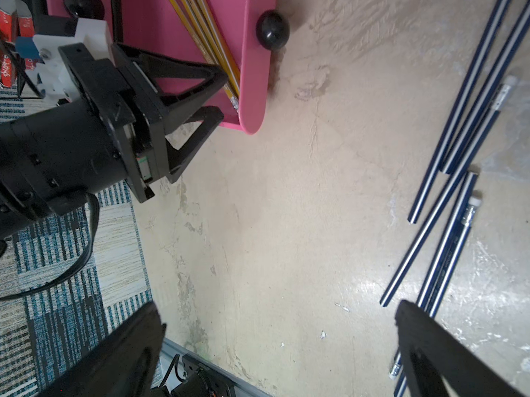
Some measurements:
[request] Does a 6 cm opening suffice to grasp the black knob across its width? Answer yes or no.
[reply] Yes.
